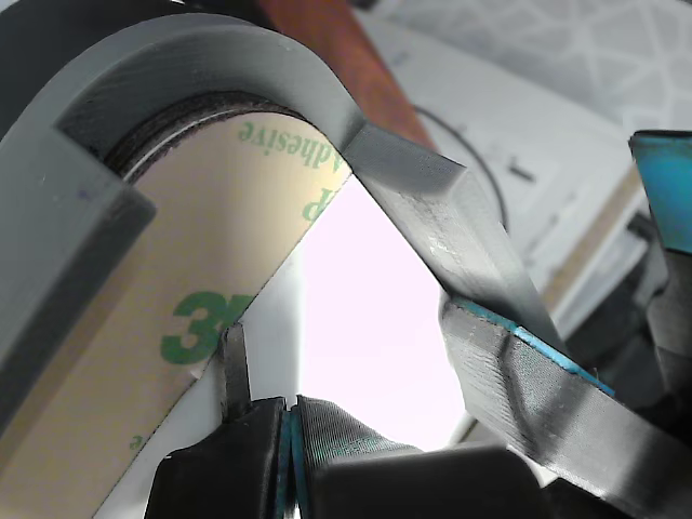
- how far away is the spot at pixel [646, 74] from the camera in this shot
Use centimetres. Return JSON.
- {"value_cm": 201.5}
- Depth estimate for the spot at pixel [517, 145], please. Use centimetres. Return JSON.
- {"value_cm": 186.2}
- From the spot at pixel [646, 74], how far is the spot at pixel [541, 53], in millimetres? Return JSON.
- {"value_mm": 334}
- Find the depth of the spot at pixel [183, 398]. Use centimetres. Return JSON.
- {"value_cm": 11.0}
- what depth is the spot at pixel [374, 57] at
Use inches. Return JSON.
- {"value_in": 23.8}
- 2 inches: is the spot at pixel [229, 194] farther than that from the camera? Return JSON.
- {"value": true}
